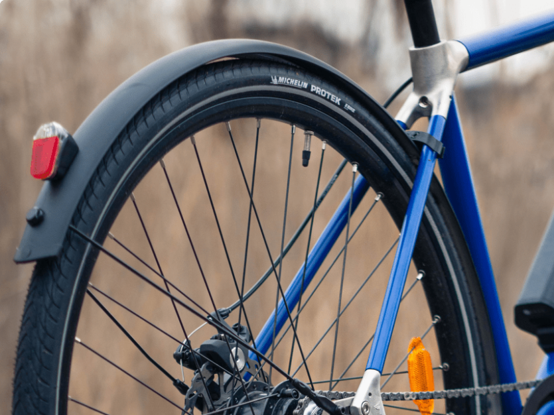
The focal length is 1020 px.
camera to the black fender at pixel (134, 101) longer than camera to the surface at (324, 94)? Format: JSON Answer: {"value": false}
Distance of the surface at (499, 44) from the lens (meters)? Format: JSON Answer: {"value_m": 1.198}
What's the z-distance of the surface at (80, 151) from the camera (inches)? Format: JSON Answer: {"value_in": 34.6}
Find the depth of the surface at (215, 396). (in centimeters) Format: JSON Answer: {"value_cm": 102.9}
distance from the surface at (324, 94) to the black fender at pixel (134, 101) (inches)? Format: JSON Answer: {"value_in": 9.1}
